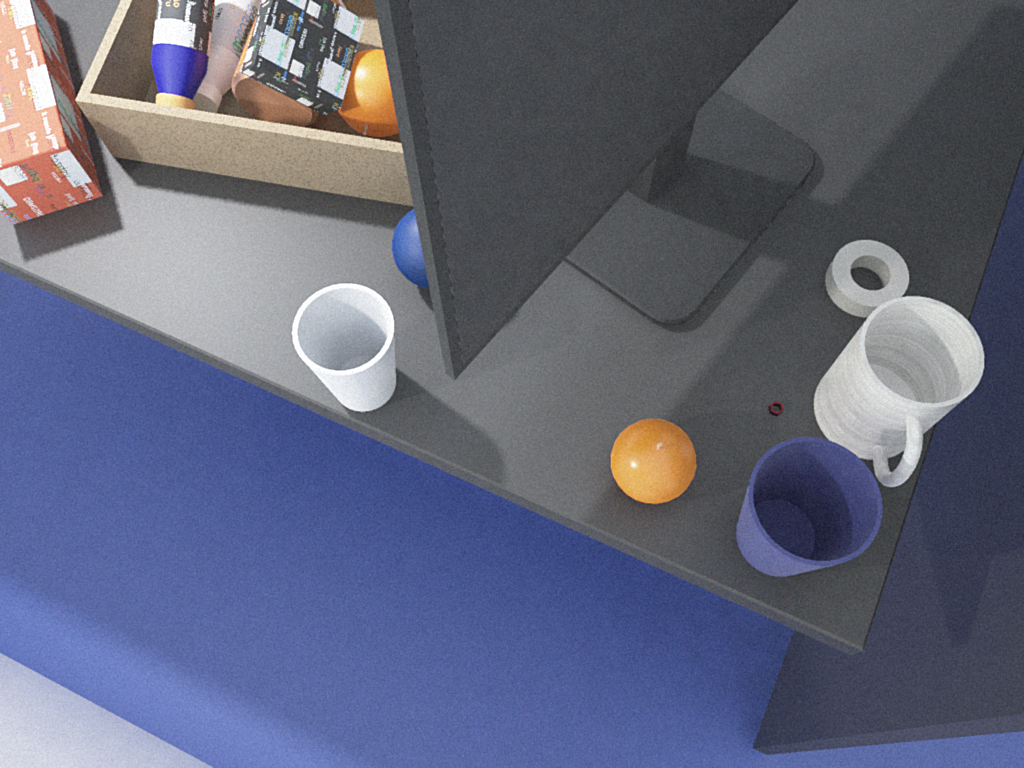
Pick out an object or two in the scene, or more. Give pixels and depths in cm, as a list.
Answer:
- box [304, 50]: 74.9 cm

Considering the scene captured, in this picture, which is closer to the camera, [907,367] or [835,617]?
[835,617]

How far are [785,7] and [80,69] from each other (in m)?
0.620

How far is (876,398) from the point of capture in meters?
0.641

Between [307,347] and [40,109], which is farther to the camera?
[40,109]

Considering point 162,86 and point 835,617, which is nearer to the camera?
point 835,617

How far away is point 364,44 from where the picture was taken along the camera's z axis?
0.877 m

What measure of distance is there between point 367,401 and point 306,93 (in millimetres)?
250

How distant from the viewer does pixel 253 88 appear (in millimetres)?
794

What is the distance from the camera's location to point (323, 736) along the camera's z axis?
4.325ft

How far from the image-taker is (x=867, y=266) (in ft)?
2.574

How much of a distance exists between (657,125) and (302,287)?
1.037 feet

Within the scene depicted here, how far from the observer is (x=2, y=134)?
0.760 m

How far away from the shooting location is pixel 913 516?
1017mm

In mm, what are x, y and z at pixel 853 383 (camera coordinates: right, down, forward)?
(235, 0, 658)

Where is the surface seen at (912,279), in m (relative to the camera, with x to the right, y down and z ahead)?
(0.327, -0.085, 0.782)

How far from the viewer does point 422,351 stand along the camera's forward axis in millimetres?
763

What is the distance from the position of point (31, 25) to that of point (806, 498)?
2.405 ft
